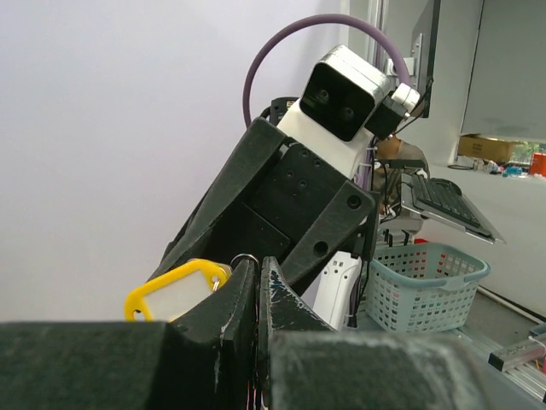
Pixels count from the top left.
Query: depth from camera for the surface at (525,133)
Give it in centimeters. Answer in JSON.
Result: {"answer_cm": 209.4}
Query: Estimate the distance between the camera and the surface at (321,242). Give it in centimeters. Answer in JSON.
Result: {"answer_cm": 18.2}
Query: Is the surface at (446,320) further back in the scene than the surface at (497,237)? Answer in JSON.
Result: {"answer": true}
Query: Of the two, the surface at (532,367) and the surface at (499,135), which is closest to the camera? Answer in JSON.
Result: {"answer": "surface at (532,367)"}
